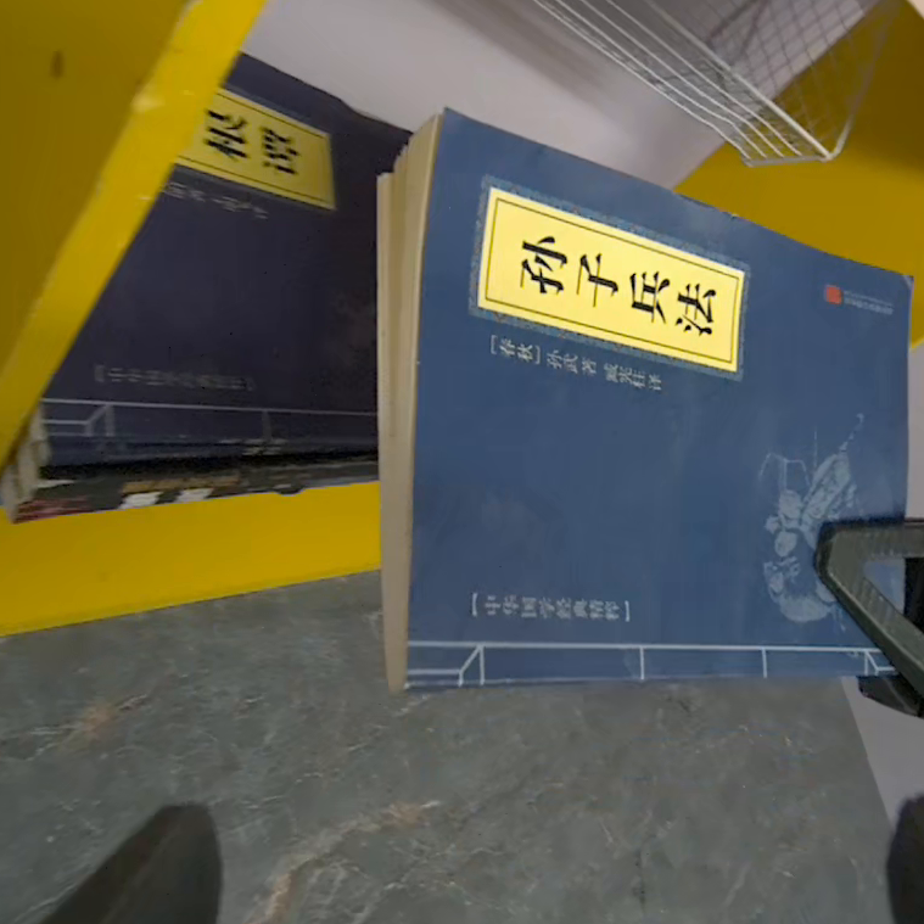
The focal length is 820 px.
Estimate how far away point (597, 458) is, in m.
0.221
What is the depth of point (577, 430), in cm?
21.8
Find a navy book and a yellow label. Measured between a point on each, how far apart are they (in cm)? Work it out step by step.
Navy book: at (636, 488), depth ≈ 22.8 cm
Yellow label: at (614, 281), depth ≈ 23.0 cm
Difference across the image ≈ 5.4 cm
Depth difference = 23.0 − 22.8 = 0.2 cm
Straight-line distance = √(difference across the image² + depth difference²) = √(5.4² + 0.2²) = 5.4 cm
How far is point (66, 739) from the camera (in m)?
0.356
